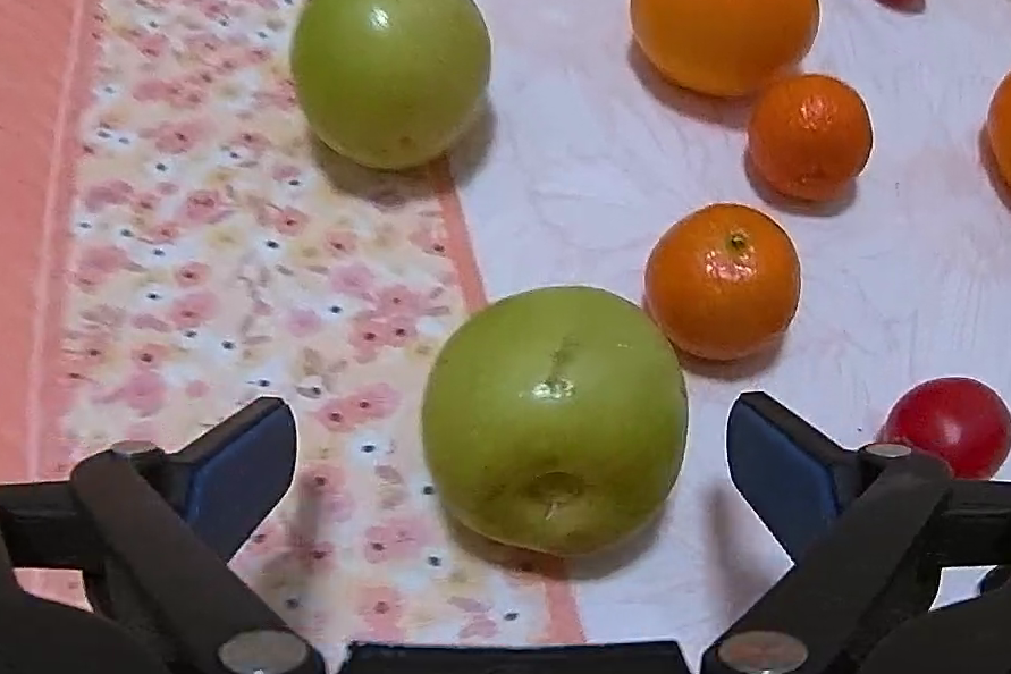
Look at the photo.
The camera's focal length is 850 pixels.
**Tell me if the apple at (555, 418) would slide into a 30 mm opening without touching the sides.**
no

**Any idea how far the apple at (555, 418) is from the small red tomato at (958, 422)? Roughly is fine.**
98 mm

